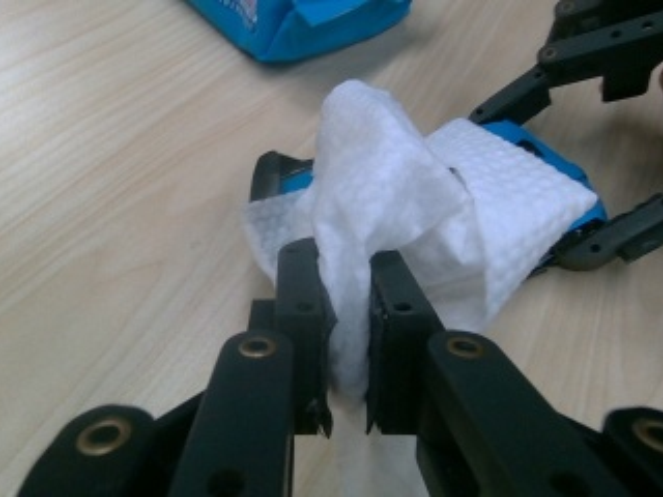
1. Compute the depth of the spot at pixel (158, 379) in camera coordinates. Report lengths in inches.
5.5 inches.
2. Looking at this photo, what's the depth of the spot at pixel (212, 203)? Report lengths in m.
0.181 metres.
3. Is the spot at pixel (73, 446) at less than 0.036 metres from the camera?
No.
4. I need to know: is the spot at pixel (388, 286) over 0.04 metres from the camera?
Yes.
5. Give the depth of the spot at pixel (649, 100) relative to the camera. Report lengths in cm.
28.0 centimetres.
